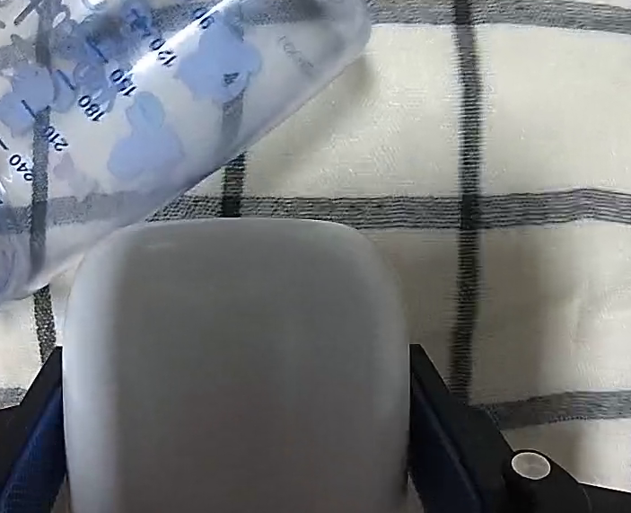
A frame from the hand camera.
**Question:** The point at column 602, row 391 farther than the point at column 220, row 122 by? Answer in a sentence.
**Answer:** Along the optical axis, the point at column 602, row 391 is offset behind the point at column 220, row 122 by 37 mm.

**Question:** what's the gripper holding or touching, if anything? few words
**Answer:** looks like a smooth white rounded object

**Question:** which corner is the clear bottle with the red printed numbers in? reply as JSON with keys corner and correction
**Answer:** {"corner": "top left", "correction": "the printed numbers are dark blue, not red"}

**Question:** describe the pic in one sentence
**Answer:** A clear bottle with blue prints and measurement marks lies on a cream and dark grey checked cloth, with a smooth white rounded object between black gripper jaws in front.

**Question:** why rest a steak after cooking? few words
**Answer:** so it keeps more of its juices

